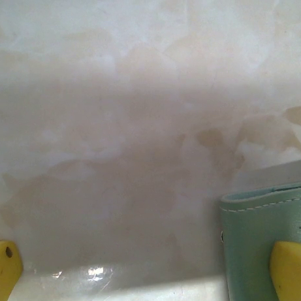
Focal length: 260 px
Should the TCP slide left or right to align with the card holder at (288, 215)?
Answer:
right
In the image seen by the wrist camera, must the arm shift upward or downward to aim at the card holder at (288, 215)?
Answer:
up
